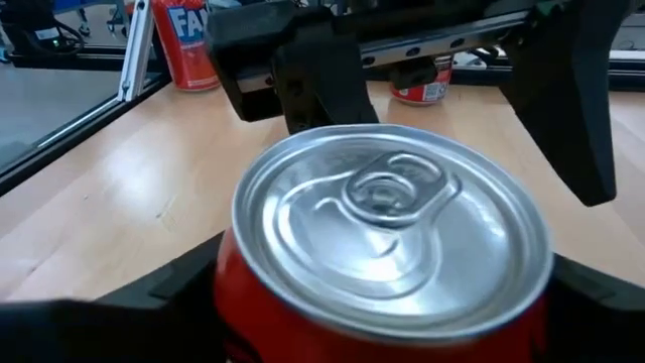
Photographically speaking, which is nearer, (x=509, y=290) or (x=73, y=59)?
(x=509, y=290)

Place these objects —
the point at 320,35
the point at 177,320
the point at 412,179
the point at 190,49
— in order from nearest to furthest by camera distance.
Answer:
the point at 177,320, the point at 412,179, the point at 320,35, the point at 190,49

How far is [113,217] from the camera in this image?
0.762ft

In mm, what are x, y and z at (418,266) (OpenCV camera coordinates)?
(22, 19, 71)

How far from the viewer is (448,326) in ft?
0.203

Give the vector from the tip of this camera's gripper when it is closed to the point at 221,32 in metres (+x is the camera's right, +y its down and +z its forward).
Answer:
(-0.045, -0.070, 0.002)

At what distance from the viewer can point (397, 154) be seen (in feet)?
0.303

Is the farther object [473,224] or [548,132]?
[548,132]

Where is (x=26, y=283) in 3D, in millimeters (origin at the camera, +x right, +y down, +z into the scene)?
(-170, 59, 188)

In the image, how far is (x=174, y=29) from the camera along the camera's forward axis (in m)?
0.377

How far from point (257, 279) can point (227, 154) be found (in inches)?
9.72

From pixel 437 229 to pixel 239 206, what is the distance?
0.048 metres

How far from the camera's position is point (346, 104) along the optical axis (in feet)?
0.373

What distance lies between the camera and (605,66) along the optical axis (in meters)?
0.116

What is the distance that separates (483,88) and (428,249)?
0.409m

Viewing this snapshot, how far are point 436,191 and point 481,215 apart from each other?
0.040 ft

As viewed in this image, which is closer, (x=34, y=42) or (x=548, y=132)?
(x=548, y=132)

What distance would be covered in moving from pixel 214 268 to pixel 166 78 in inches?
18.20

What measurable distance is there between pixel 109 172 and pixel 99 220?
0.065 meters

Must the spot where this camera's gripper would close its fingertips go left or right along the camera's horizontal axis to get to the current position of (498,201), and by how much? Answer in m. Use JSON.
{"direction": "right", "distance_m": 0.035}

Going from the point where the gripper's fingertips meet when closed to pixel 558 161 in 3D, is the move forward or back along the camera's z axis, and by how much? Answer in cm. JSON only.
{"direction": "forward", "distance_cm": 2.0}

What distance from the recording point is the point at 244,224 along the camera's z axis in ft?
0.248

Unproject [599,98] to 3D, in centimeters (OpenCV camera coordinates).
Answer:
(10.1, -3.0, 11.7)

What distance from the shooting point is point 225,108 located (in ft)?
1.252

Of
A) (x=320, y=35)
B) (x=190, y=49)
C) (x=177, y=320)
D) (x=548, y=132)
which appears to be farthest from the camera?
(x=190, y=49)

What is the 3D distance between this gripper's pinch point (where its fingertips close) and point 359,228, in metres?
0.033

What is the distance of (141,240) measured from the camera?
21.3 centimetres
